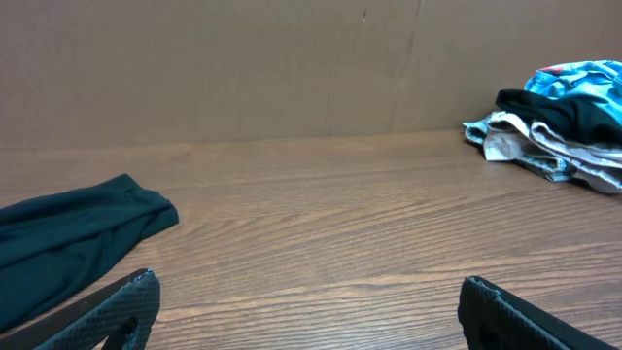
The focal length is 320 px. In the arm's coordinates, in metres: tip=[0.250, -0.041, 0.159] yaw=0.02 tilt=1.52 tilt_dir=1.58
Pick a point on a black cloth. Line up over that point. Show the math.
Black cloth: pixel (70, 231)
Where the gripper would land: below the picture
Offset right in the picture ≈ -0.244 m
Offset up in the picture ≈ 0.191 m
Picture right, in the arm's axes = (cos(yaw), sin(yaw)) = (cos(0.02), sin(0.02)) = (1.000, 0.020)
Picture up, in the arm's axes = (-sin(yaw), cos(yaw)) = (-0.020, 1.000)
Move = offset right × picture right + offset up × picture up = -0.244 × (1.000, 0.020) + 0.191 × (-0.020, 1.000) = (-0.248, 0.186) m
Goal = tip + move = (0.250, -0.041) + (-0.248, 0.186) = (0.002, 0.145) m
Length of the move = √((-0.248)² + 0.186²) = 0.310 m
Lined up before the move (within 0.02 m)? 0.310 ≥ 0.02, so no
